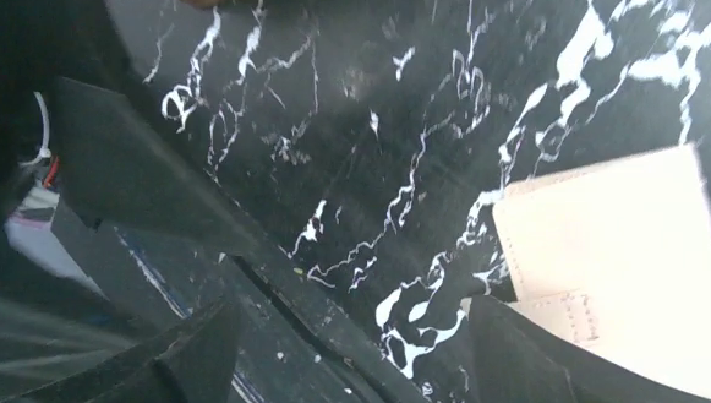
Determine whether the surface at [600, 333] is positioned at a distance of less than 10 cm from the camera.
No
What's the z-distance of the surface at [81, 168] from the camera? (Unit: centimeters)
Looks like 19 cm.
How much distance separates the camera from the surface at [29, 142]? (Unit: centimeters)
17 cm, roughly.
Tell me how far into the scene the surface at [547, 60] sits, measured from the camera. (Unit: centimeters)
23 cm or so.
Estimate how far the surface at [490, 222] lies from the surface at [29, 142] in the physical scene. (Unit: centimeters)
I get 19 cm.
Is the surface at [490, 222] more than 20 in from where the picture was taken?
No
